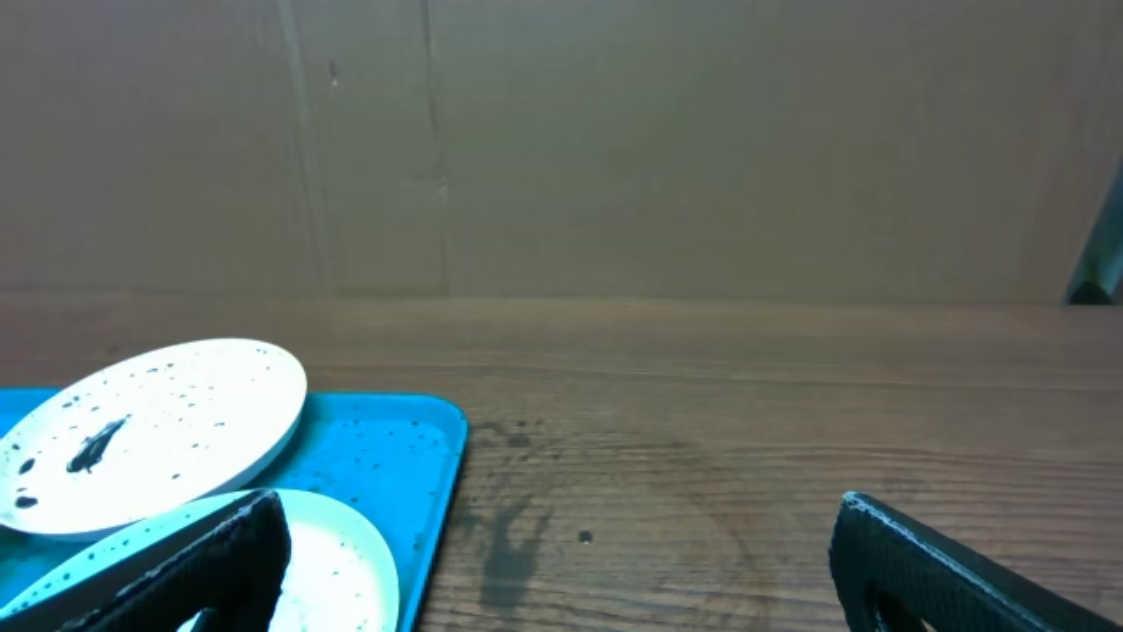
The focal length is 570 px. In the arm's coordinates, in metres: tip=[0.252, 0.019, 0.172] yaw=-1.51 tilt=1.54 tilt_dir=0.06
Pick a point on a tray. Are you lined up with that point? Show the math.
Tray: at (372, 455)
Where the gripper would land, going straight down: below the image
Gap right in the image ≈ -0.129 m
Gap up in the image ≈ 0.235 m
Image right, in the arm's axes = (cos(yaw), sin(yaw)) = (cos(-1.51), sin(-1.51)) = (0.061, -0.998)
Image up, in the arm's axes = (-sin(yaw), cos(yaw)) = (0.998, 0.061)
Move = gap right × image right + gap up × image up = -0.129 × (0.061, -0.998) + 0.235 × (0.998, 0.061) = (0.227, 0.143) m
Goal = tip + move = (0.252, 0.019) + (0.227, 0.143) = (0.479, 0.162) m
Length of the move = √(0.227² + 0.143²) = 0.268 m
Lined up (within 0.02 m)? 0.268 ≥ 0.02, so no
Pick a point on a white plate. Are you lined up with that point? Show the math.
White plate: at (204, 395)
Where the gripper would land, going straight down: below the image
Gap right in the image ≈ -0.272 m
Gap up in the image ≈ 0.288 m
Image right, in the arm's axes = (cos(yaw), sin(yaw)) = (cos(-1.51), sin(-1.51)) = (0.061, -0.998)
Image up, in the arm's axes = (-sin(yaw), cos(yaw)) = (0.998, 0.061)
Move = gap right × image right + gap up × image up = -0.272 × (0.061, -0.998) + 0.288 × (0.998, 0.061) = (0.271, 0.289) m
Goal = tip + move = (0.252, 0.019) + (0.271, 0.289) = (0.523, 0.308) m
Length of the move = √(0.271² + 0.289²) = 0.396 m
Lined up (within 0.02 m)? 0.396 ≥ 0.02, so no
